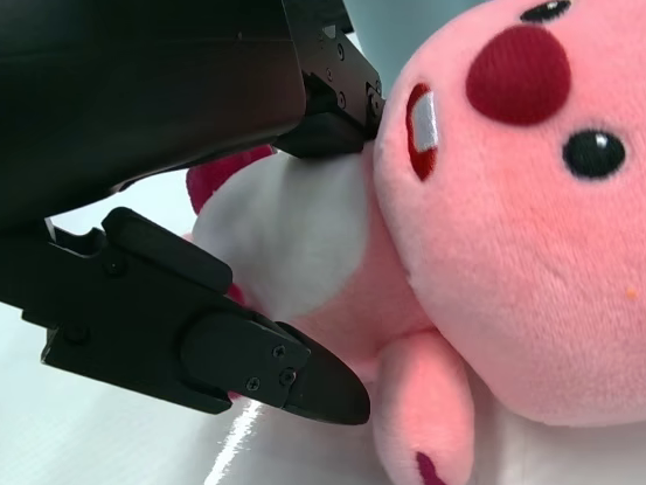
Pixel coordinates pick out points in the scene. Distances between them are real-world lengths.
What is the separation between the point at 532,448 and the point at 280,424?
2.96 inches

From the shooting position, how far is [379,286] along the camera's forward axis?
0.370ft

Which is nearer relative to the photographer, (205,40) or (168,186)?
(205,40)

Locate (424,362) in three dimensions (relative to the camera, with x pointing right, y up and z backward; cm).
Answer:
(2.5, -2.9, -11.3)

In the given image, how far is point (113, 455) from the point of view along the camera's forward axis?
16.5 centimetres

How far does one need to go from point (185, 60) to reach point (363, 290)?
2.67 inches

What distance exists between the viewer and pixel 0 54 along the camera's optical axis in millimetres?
51

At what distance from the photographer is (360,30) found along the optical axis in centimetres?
24.0

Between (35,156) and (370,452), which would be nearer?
(35,156)

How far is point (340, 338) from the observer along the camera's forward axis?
0.126 m

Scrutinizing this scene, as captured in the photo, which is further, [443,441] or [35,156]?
[443,441]

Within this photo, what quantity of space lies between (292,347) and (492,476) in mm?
66

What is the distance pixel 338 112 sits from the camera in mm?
118

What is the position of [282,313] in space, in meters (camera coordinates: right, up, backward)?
(-0.011, -0.020, -0.127)

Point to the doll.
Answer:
(519, 221)

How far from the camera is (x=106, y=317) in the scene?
0.273 ft

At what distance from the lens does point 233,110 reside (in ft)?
0.243
